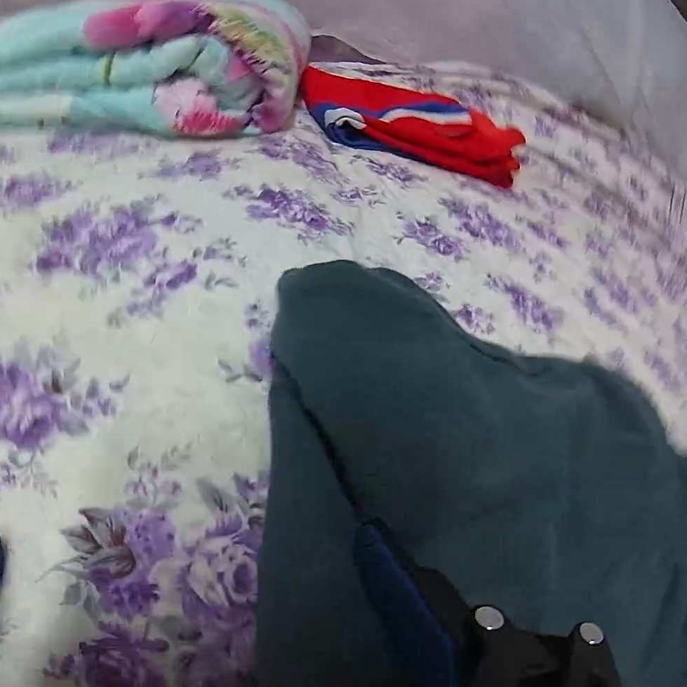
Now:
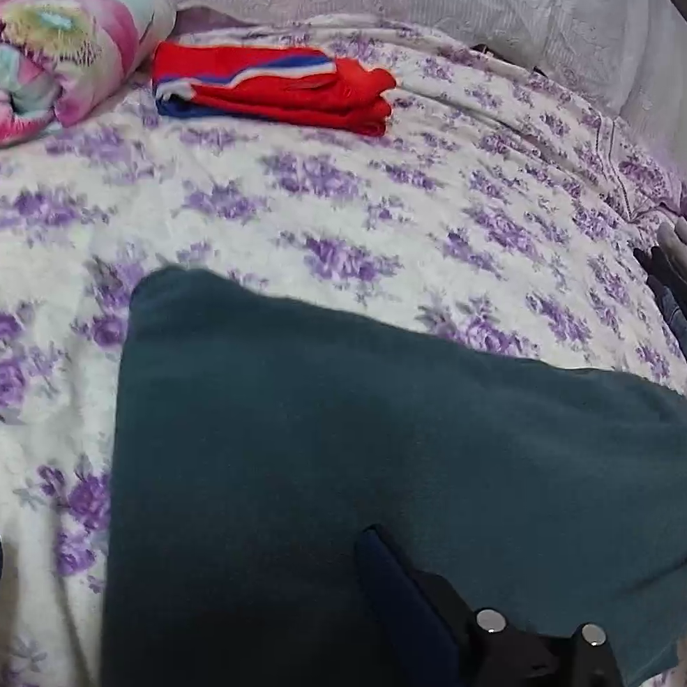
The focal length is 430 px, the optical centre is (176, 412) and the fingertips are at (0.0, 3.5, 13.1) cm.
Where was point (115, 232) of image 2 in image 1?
[362, 247]
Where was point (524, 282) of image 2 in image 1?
[639, 338]
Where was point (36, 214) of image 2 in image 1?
[292, 213]
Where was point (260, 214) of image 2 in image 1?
[464, 254]
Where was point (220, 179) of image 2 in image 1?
[418, 214]
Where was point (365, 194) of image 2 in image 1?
[524, 248]
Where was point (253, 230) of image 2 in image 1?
[469, 271]
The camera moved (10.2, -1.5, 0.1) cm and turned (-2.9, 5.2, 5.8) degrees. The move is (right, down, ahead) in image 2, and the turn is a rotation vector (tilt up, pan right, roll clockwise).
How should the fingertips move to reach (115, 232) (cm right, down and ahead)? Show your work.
In image 1: (362, 247)
Lens distortion: too large to triangulate
Depth ≈ 20.0 cm
Right of the camera ≈ -3.1 cm
Down from the camera ≈ -9.0 cm
From the fingertips = (right, down, depth) - fingertips = (-3.1, -9.0, 20.0) - (0.0, 3.5, 13.1) = (-3.1, -12.5, 6.9) cm
Between the fingers? no
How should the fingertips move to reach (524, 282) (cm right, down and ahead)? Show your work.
In image 1: (639, 338)
Lens distortion: too large to triangulate
Depth ≈ 20.2 cm
Right of the camera ≈ 22.8 cm
Down from the camera ≈ -8.5 cm
From the fingertips = (right, down, depth) - fingertips = (22.8, -8.5, 20.2) - (0.0, 3.5, 13.1) = (22.8, -12.0, 7.1) cm
Between the fingers? no
